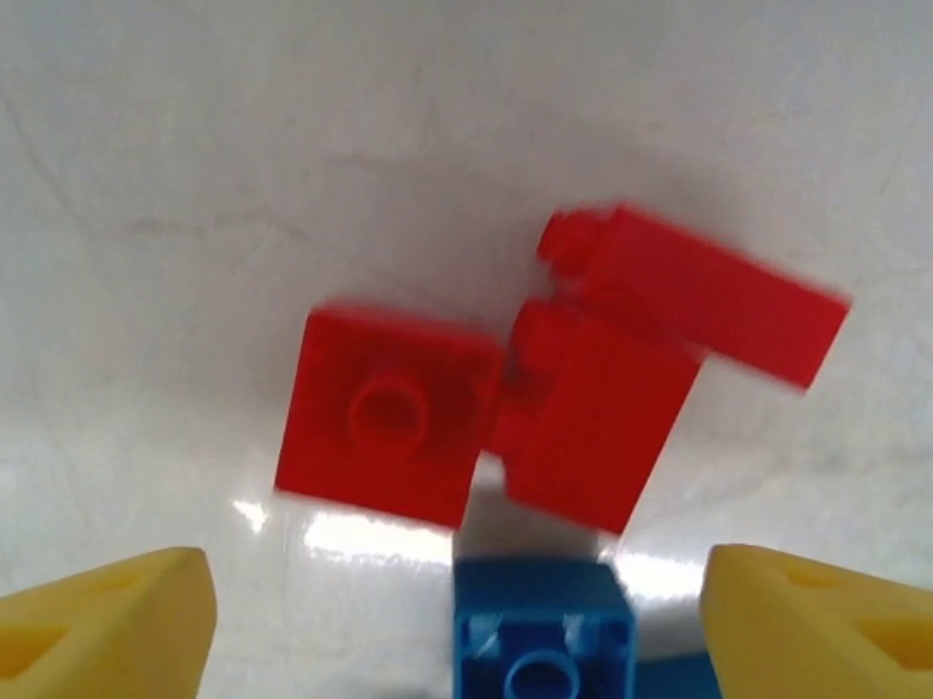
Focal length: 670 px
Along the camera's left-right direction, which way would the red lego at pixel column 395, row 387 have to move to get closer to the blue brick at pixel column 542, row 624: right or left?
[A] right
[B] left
A
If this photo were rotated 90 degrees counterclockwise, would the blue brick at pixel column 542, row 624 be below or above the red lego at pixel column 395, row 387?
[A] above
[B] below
A
